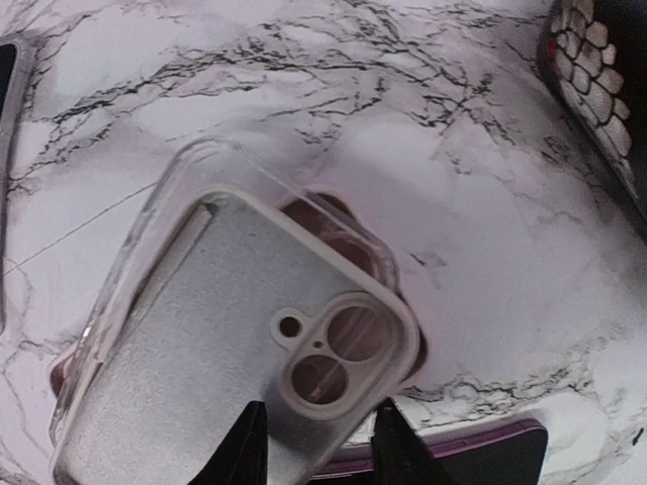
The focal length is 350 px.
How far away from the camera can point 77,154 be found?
0.118m

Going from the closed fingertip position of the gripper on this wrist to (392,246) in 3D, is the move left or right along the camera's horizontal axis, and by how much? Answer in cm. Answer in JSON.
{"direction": "right", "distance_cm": 2.5}

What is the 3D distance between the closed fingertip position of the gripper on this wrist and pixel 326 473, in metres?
0.044

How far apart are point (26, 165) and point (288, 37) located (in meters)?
0.128

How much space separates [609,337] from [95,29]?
27.3 cm

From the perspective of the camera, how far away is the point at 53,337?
12.3cm

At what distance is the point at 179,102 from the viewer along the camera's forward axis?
0.380 feet

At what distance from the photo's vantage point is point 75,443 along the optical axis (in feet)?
0.304

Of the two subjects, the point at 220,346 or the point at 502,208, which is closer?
the point at 220,346

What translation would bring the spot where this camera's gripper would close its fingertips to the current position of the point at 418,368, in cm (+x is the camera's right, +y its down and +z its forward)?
(3.7, -0.4, 2.7)

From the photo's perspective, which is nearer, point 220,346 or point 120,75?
point 220,346

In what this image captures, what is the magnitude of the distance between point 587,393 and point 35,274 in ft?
0.862

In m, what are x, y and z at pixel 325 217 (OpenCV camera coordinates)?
(0.003, -0.008, 0.117)

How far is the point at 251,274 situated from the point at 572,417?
0.536 ft

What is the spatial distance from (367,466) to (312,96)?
14.0cm

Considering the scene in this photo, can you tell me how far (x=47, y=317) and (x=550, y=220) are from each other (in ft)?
0.716

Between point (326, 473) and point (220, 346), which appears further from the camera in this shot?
point (326, 473)

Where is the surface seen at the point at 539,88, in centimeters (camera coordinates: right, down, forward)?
(9.1, -6.2, 11.2)

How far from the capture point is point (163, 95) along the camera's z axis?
0.380 feet

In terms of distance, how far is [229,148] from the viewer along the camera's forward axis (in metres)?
0.117

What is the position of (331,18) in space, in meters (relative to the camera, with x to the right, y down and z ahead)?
(0.006, -0.083, 0.113)

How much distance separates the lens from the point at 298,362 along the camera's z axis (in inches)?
3.49

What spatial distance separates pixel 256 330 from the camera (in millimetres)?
89

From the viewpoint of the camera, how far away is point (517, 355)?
119mm

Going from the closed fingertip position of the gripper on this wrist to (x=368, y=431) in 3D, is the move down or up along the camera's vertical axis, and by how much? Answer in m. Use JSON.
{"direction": "down", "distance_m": 0.024}
